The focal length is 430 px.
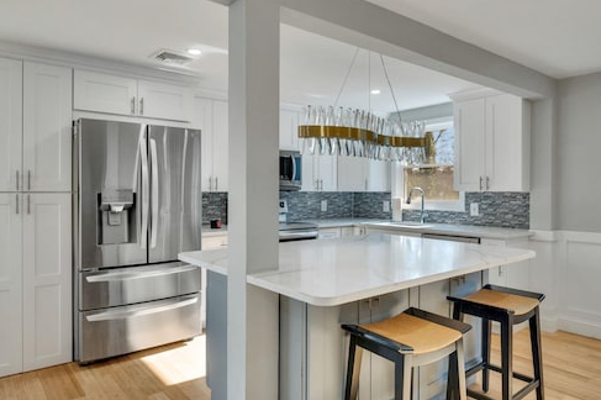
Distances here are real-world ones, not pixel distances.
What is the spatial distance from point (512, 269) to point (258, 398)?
9.48 feet

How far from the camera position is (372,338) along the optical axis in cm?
181

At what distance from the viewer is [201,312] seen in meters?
3.89

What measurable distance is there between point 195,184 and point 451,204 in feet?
9.63

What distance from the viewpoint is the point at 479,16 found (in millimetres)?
2498

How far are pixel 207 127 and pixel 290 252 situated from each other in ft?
7.28

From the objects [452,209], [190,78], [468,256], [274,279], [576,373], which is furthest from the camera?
[452,209]

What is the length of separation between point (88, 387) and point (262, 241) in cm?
191

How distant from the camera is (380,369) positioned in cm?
219

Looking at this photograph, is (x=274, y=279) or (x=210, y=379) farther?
(x=210, y=379)

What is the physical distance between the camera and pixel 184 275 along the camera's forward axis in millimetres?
3682

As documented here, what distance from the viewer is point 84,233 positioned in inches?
128

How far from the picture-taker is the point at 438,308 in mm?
2552

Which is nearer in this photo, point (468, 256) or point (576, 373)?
point (468, 256)

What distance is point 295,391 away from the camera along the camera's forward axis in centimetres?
193

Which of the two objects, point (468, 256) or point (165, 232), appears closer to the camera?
point (468, 256)

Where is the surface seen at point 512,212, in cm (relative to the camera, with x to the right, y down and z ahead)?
(215, 13, 426)

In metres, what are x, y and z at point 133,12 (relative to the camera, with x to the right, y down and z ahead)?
(-0.97, -1.09, 2.52)

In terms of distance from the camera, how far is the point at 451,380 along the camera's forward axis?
2.18 m

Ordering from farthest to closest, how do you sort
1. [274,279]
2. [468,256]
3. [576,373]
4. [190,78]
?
[190,78]
[576,373]
[468,256]
[274,279]

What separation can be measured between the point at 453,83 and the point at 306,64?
1483 millimetres

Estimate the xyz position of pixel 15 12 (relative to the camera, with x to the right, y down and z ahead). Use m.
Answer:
(-1.66, -1.09, 2.53)

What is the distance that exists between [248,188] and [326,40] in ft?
5.09
